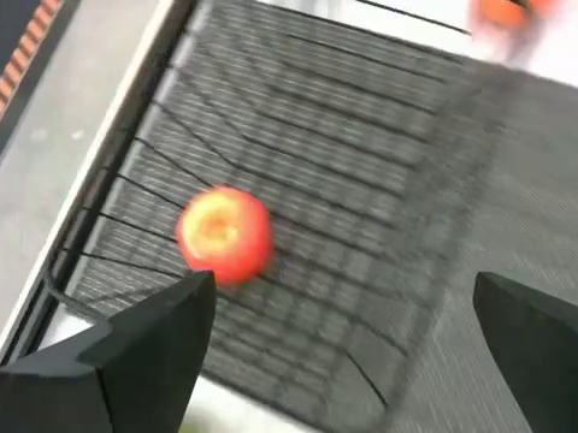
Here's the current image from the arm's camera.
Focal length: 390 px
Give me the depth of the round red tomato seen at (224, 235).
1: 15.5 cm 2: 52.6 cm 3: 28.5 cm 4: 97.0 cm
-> 3
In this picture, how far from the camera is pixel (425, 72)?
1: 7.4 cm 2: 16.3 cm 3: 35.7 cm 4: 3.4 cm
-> 3
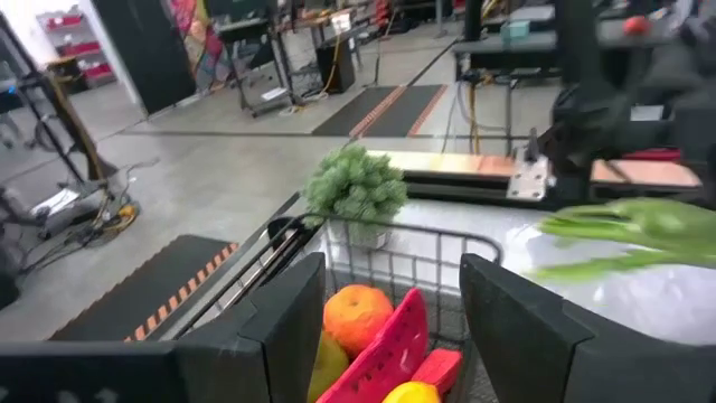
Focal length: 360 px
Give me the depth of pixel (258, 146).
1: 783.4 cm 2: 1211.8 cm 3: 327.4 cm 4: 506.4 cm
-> 3
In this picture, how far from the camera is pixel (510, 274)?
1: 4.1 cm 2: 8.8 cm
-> 2
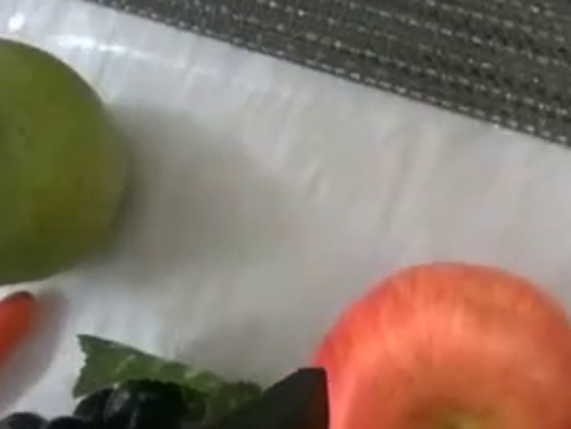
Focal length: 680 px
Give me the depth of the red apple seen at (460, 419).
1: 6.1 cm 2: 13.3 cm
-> 2
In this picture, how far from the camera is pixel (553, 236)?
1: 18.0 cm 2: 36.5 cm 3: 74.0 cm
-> 1
